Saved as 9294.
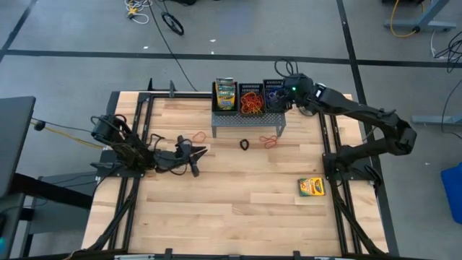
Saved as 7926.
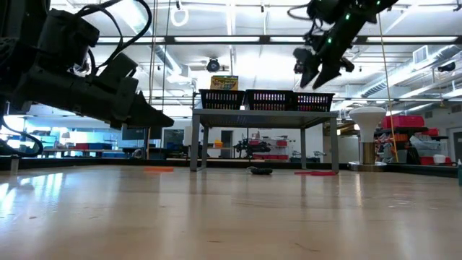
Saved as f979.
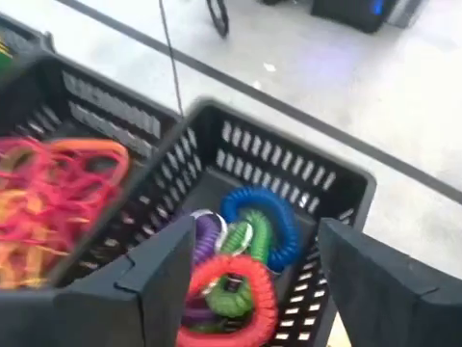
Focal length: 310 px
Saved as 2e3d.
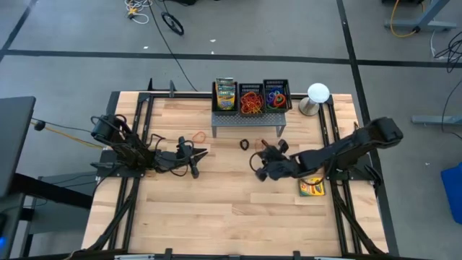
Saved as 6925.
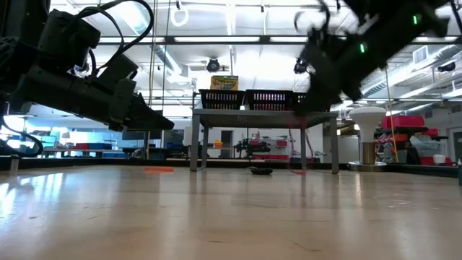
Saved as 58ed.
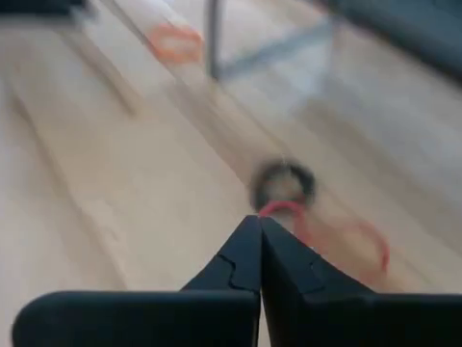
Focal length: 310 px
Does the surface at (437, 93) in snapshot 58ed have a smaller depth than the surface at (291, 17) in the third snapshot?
yes
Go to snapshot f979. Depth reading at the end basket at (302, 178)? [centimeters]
19.3 centimetres
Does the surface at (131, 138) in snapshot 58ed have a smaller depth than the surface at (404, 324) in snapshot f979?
no
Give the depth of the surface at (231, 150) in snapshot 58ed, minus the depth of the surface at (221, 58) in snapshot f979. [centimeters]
-150.0 centimetres
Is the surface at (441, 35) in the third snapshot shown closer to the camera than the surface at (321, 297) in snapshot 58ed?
no
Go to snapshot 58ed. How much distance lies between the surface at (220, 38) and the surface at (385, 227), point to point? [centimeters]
26.8 centimetres
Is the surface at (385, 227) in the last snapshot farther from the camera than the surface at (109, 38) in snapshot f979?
no
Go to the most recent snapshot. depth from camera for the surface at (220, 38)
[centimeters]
36.1 centimetres
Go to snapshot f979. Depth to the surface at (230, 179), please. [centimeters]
21.9 centimetres
